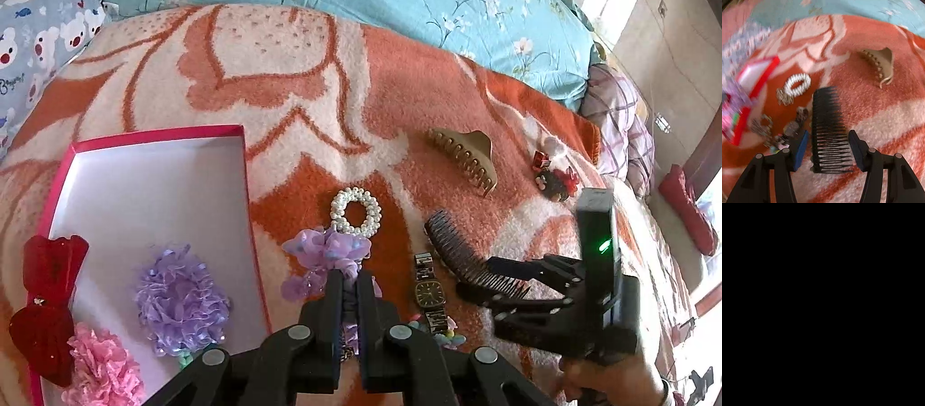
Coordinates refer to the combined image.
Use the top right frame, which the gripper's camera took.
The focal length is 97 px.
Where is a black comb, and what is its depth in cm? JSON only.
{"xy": [827, 125], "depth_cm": 12.6}
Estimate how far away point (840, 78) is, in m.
0.18
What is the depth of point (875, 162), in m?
0.06
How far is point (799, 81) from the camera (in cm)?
21.2
